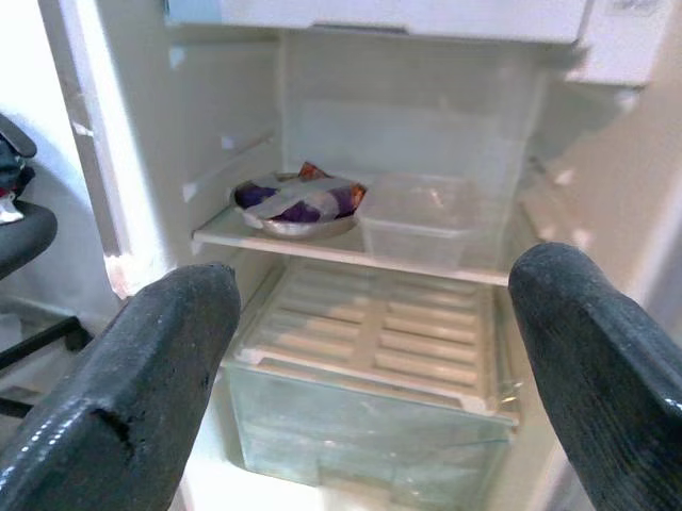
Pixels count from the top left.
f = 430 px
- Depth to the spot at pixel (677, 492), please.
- 2.2 in.
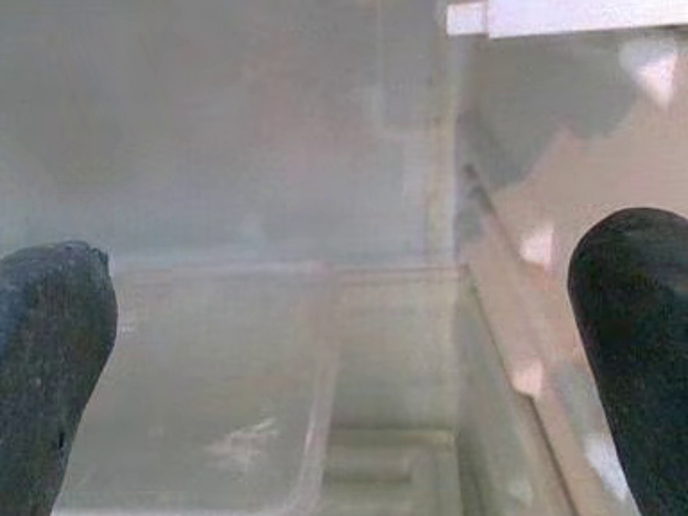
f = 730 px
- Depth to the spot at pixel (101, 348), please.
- 3.7 in.
